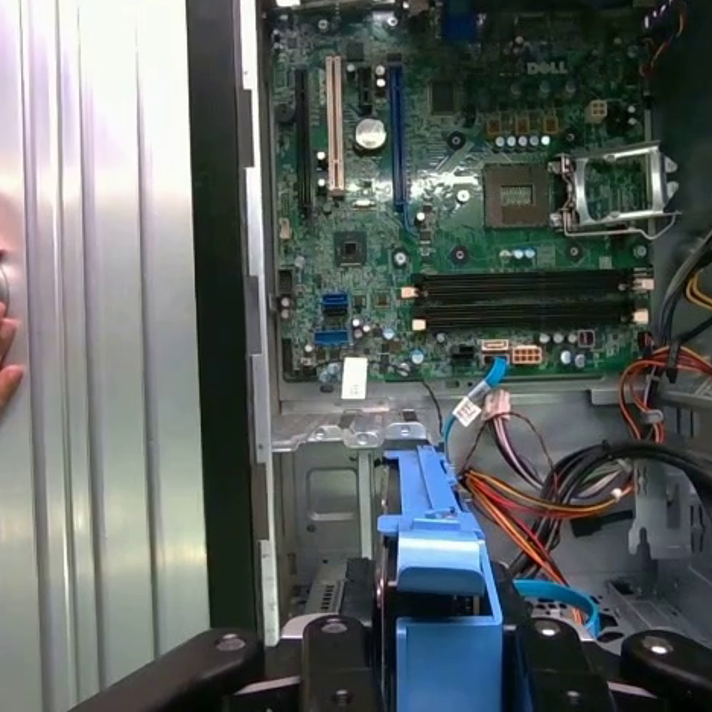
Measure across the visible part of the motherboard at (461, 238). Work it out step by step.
Actual size ≈ 22.6 cm
Edges: (457, 25), (464, 375)
Apparent size = √((464 - 457)² + (375 - 25)²) = 350 px
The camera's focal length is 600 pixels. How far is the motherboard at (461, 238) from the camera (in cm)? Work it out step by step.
Distance = focal length · actual size / apparent size = 600 · 22.6 / 350 = 38.7 cm
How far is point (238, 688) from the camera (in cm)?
9.5
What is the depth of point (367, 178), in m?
0.391
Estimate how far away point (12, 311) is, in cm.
41.0
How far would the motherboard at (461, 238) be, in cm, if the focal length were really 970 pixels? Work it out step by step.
Distance = focal length · actual size / apparent size = 970 · 22.6 / 350 = 62.6 cm
